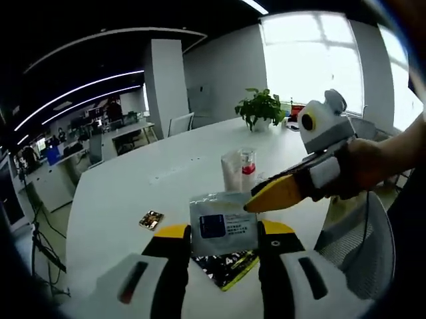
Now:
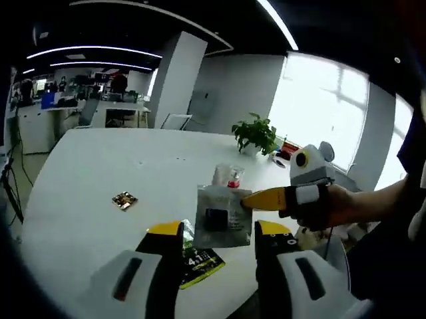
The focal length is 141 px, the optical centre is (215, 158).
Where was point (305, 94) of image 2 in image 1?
[293, 52]
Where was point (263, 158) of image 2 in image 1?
[276, 128]
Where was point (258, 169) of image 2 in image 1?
[275, 142]
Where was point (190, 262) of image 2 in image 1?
[228, 262]
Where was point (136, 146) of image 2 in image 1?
[149, 163]
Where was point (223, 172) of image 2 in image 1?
[232, 161]
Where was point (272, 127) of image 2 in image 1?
[274, 95]
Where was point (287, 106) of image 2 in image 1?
[281, 70]
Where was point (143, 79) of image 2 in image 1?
[136, 97]
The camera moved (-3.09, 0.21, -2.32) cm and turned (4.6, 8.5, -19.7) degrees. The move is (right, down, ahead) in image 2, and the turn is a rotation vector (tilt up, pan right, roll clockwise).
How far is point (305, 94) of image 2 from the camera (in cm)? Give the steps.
In image 1: (293, 52)
Lens distortion: too large to triangulate
Estimated depth ≈ 191.8 cm
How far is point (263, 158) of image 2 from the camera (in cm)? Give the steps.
In image 1: (276, 128)
Lens distortion: too large to triangulate
Estimated depth ≈ 117.9 cm
